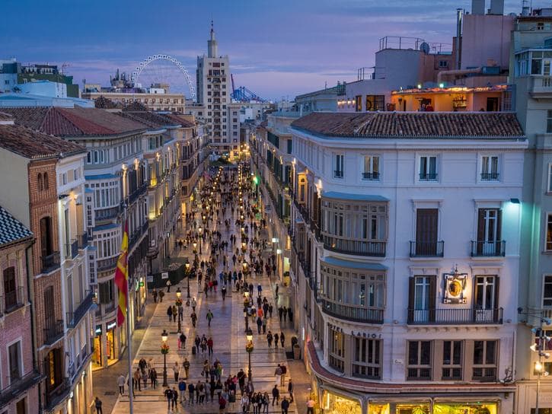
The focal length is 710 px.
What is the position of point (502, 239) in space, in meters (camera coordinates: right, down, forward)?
(10.40, 1.49, 32.47)

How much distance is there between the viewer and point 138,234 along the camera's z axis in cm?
5519

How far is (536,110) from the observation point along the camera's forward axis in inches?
1259

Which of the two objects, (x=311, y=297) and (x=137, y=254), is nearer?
(x=311, y=297)

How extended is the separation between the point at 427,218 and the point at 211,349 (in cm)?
2108

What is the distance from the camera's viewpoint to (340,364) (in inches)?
1345

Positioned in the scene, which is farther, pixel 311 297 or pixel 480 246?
pixel 311 297

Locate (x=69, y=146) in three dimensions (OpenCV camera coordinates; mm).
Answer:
(-9903, -2905, 34092)

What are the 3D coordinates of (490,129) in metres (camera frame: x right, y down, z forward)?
(9.69, -3.49, 31.87)

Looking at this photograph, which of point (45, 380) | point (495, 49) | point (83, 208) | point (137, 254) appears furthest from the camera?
point (137, 254)

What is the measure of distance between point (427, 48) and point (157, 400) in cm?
3132

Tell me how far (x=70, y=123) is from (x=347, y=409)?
23.2 m

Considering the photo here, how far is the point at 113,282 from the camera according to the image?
46381 mm

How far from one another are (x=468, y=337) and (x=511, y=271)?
3649mm

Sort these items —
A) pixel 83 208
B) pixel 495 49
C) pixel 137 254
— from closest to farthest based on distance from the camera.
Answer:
pixel 83 208, pixel 495 49, pixel 137 254

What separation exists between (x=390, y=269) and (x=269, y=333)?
1870 centimetres

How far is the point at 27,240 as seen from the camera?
27605 mm

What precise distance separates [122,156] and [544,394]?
30863mm

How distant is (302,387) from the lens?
137 feet

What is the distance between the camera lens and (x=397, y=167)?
31.9 metres

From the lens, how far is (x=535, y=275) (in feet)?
107

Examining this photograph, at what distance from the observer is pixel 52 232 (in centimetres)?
3024

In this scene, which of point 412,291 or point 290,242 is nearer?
point 412,291
